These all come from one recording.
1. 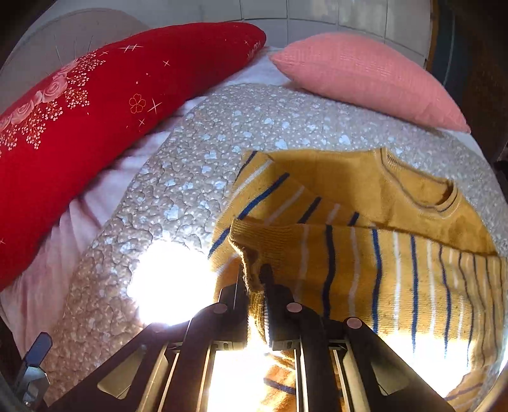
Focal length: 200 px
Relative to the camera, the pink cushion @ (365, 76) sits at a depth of 22.2 centimetres.
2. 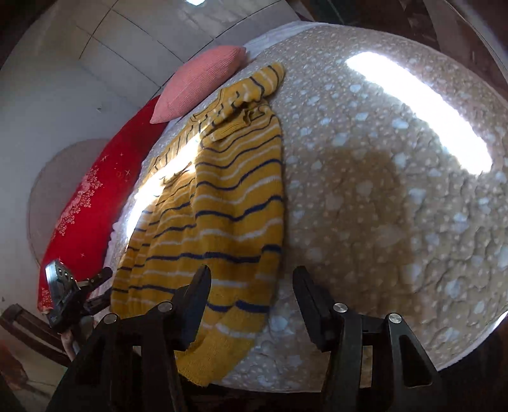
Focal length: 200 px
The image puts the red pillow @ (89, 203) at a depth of 50.7 centimetres.
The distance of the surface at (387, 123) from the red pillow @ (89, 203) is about 78.3 centimetres.
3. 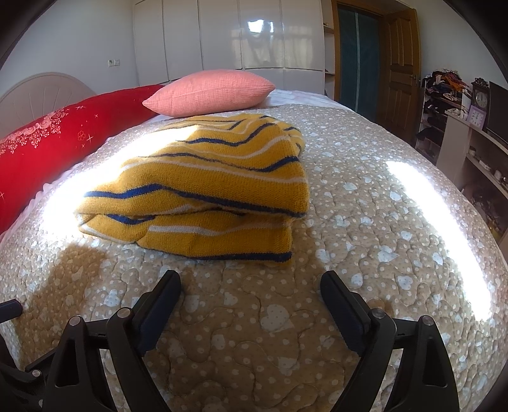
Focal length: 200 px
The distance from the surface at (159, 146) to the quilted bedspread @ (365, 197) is 20.9 centimetres.
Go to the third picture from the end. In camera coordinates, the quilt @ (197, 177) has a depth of 22.4 centimetres.
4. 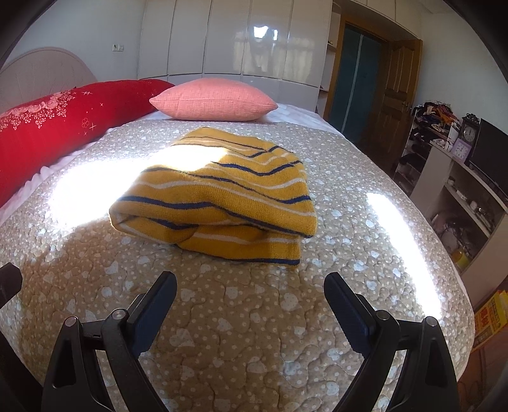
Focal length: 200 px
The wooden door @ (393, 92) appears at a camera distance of 169.8 centimetres.
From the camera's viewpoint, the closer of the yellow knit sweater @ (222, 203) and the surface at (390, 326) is the surface at (390, 326).
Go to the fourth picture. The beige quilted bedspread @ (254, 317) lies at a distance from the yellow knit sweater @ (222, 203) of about 9.7 centimetres.
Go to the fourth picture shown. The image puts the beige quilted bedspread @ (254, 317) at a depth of 14.1 centimetres.
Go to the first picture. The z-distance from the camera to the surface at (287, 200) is 17.3 centimetres.
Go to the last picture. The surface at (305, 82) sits 167.8 centimetres from the camera.
